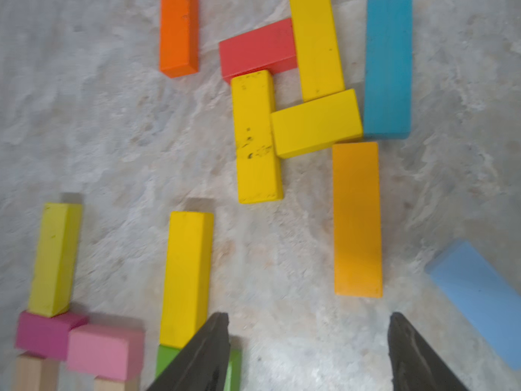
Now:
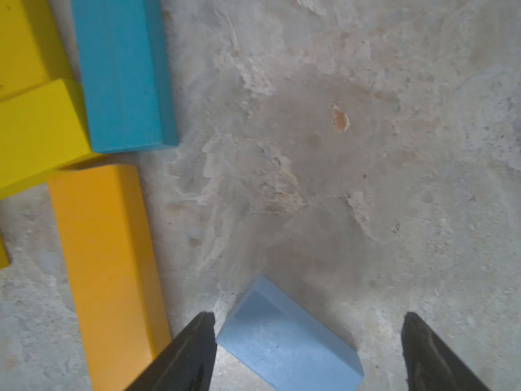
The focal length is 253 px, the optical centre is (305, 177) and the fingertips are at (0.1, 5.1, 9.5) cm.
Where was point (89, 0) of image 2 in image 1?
[377, 45]
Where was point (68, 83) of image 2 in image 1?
[356, 91]
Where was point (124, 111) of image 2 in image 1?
[388, 110]
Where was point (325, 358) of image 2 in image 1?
out of view
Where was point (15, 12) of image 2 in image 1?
[333, 52]
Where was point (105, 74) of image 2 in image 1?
[379, 87]
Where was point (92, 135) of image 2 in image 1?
[364, 122]
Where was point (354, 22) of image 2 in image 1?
out of view
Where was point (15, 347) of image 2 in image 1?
[273, 253]
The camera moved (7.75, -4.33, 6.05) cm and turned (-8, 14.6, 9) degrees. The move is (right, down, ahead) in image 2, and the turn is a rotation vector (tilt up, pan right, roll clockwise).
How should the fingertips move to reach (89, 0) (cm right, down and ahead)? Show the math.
Same point in image 1: (377, 45)
Lens distortion: small
With the camera's turn undone = (377, 45) rotated by (8, -14.6, -9) degrees = (289, -4)
Disparity in x = 289 - 89 = 200 px
Pixels from centre = 289 - 305 = -16 px
Depth = (focal length * move right - pixels from centre * move ahead) / disparity = (253 * 7.75 - (-16) * 6.05) / 200 = (1960.75 - (-96.8)) / 200 = 2057.55 / 200 = 10.3 cm
Right of the camera ~ -8.8 cm
Down from the camera ~ -6.8 cm
From the fingertips = (right, down, depth) - fingertips = (-8.8, -6.8, 10.3) - (0.1, 5.1, 9.5) = (-8.9, -11.9, 0.8) cm
Is that point where the fingertips would close? no
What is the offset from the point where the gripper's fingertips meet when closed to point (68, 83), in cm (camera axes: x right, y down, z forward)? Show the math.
Same point in image 1: (356, 91)
Lens distortion: small
With the camera's turn undone = (356, 91) rotated by (8, -14.6, -9) degrees = (275, 48)
Disparity in x = 275 - 68 = 207 px
Pixels from centre = 275 - 305 = -30 px
Depth = (focal length * move right - pixels from centre * move ahead) / disparity = (253 * 7.75 - (-30) * 6.05) / 207 = (1960.75 - (-181.5)) / 207 = 2142.25 / 207 = 10.3 cm
Right of the camera ~ -9.6 cm
Down from the camera ~ -3.6 cm
From the fingertips = (right, down, depth) - fingertips = (-9.6, -3.6, 10.3) - (0.1, 5.1, 9.5) = (-9.7, -8.7, 0.8) cm
Is that point where the fingertips would close? no
